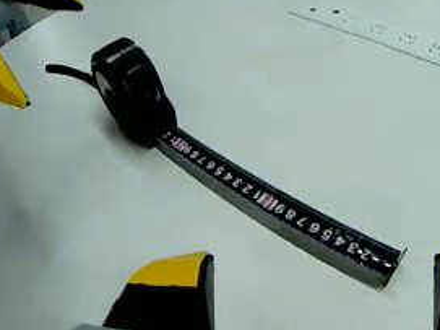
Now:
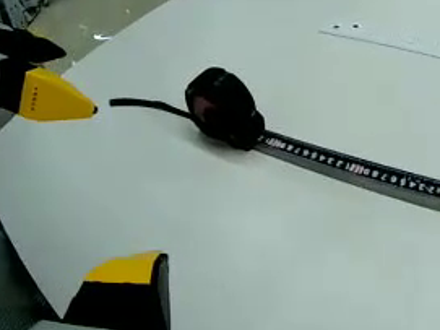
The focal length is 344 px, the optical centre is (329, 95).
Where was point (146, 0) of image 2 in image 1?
out of view
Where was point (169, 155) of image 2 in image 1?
[74, 136]
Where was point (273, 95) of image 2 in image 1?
[207, 82]
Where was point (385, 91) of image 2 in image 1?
[347, 98]
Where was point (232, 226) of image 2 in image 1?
[102, 240]
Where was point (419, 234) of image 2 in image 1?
[331, 317]
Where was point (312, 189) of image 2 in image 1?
[205, 216]
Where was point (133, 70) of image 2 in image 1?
[84, 35]
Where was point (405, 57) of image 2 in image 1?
[387, 57]
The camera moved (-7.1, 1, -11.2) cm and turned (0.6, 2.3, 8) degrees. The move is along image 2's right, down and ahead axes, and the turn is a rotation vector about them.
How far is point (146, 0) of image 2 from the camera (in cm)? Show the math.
Same point in image 1: out of view, so can't triangulate
Estimated depth ≈ 281.4 cm
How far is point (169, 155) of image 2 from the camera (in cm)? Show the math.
Same point in image 1: (74, 136)
Lens distortion: too large to triangulate
Estimated depth ≈ 38.3 cm
